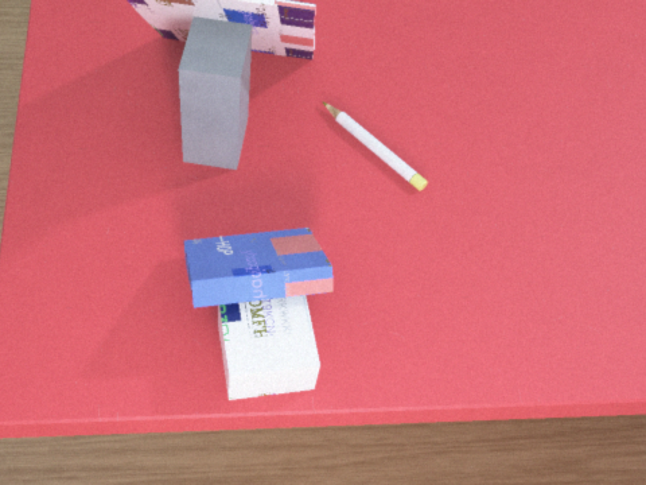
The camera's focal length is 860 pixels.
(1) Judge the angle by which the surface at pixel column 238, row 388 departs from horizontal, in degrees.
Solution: 90°
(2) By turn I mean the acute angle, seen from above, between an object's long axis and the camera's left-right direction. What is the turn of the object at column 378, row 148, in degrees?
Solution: 46°
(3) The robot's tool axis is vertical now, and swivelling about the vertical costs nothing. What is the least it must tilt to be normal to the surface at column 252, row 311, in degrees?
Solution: 0°
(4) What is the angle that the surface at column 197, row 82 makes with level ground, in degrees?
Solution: 90°
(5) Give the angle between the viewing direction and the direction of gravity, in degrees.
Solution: 33°
